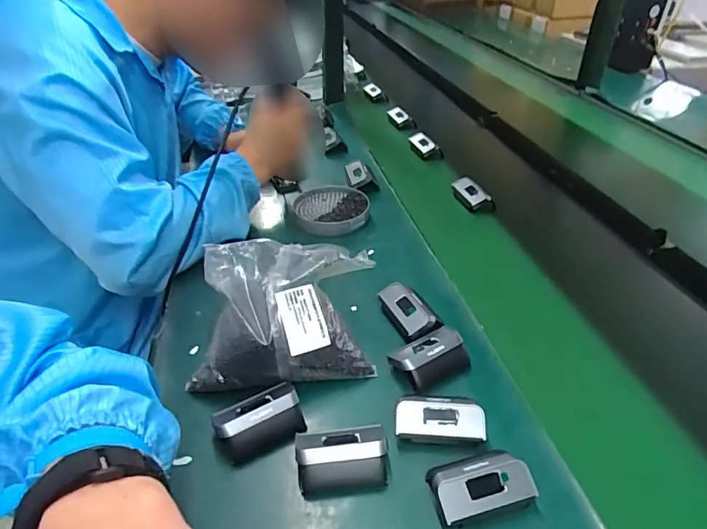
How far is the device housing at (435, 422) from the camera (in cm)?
41.7
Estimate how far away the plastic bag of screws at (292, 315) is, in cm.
49.3
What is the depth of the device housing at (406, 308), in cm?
53.4
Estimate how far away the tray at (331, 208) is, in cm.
74.0
